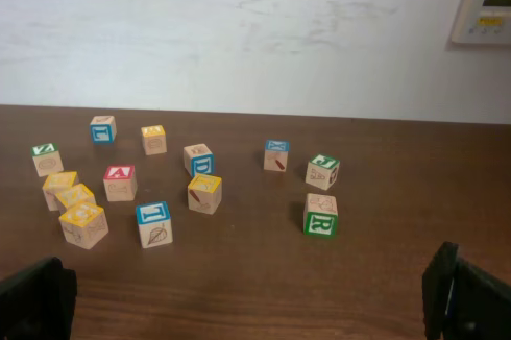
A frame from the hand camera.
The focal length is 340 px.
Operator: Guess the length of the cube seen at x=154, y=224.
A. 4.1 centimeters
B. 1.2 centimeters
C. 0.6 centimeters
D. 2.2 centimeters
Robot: A. 4.1 centimeters
